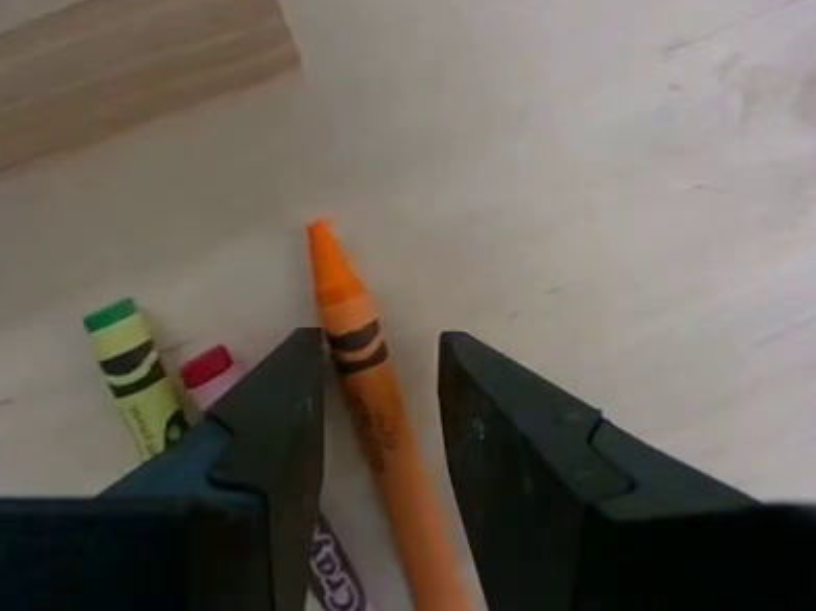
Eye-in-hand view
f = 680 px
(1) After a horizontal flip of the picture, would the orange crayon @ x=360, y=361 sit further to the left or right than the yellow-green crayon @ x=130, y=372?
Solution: Left
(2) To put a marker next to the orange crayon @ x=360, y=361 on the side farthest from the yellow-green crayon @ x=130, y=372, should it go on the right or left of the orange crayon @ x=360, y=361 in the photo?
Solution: Right
